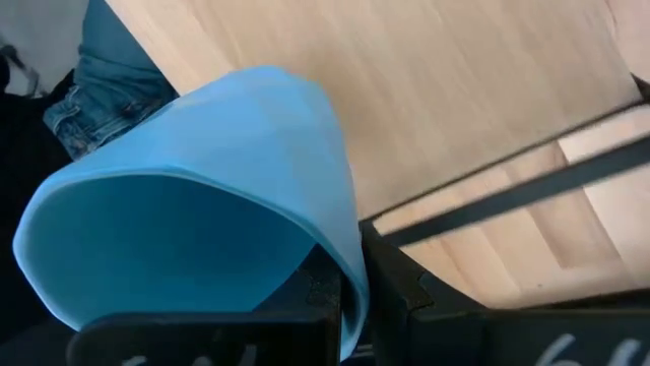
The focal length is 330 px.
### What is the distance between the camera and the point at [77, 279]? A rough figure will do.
97 millimeters

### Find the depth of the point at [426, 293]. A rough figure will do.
64 millimeters

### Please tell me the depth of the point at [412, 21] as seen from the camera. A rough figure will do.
148 millimeters

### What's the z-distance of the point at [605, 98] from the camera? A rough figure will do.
132 millimeters

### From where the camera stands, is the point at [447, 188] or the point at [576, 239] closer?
the point at [447, 188]

